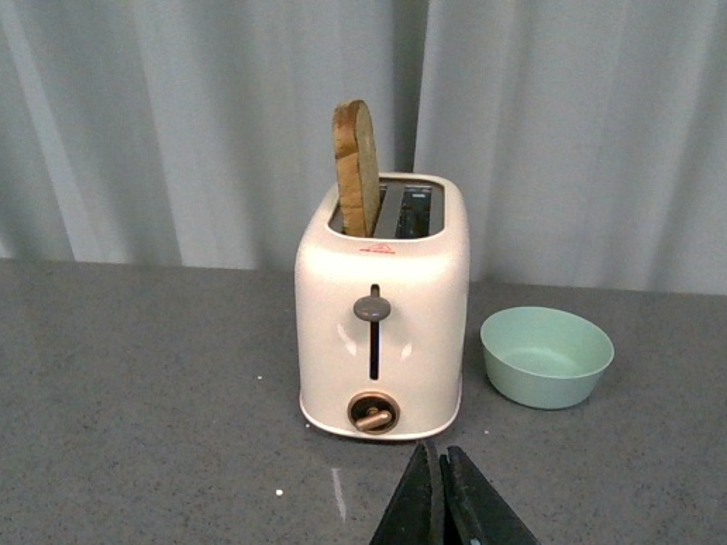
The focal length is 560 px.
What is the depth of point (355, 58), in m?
0.561
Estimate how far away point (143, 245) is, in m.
0.736
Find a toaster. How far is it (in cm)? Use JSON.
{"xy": [382, 296], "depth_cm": 36.5}
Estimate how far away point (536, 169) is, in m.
0.632
